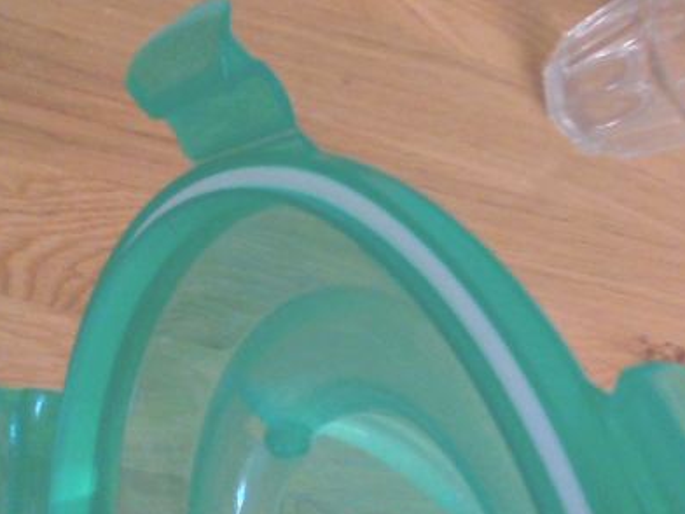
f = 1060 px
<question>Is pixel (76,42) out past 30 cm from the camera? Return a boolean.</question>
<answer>True</answer>
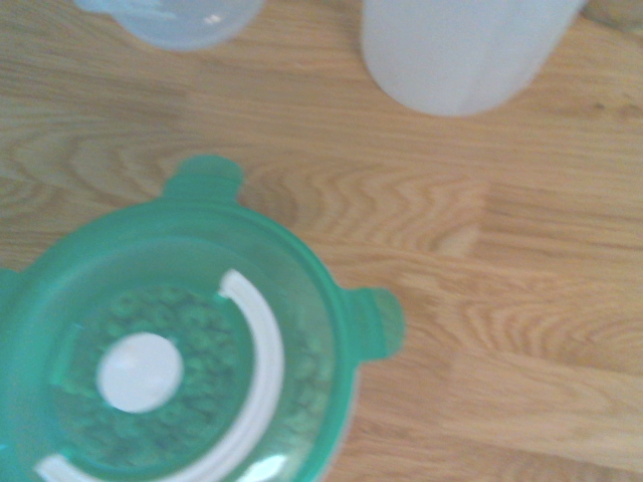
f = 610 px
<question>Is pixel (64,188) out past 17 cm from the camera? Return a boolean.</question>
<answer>True</answer>
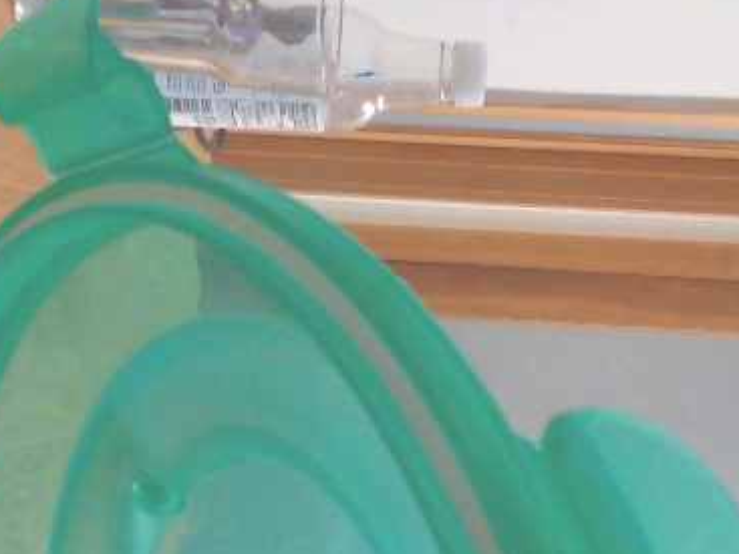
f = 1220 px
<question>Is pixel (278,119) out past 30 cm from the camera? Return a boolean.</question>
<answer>True</answer>
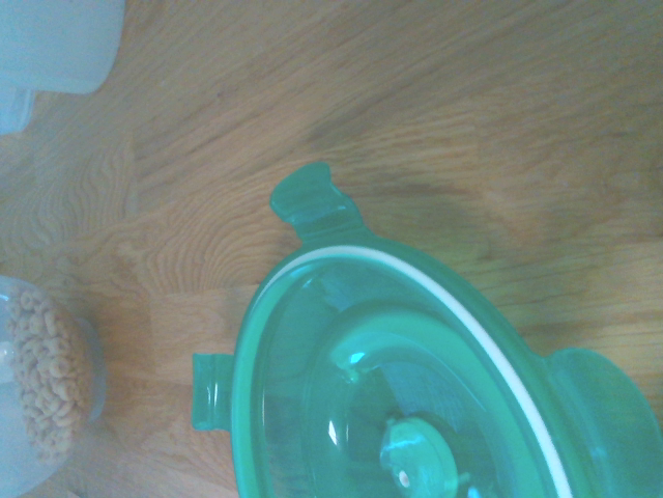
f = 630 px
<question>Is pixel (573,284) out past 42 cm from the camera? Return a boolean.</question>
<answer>False</answer>
